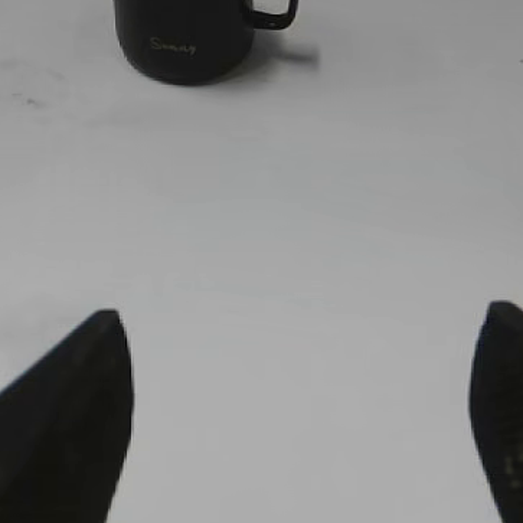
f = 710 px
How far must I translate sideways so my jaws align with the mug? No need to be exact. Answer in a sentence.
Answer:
That's 8cm left.
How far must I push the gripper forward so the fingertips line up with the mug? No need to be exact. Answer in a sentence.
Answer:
The mug is 33cm ahead.
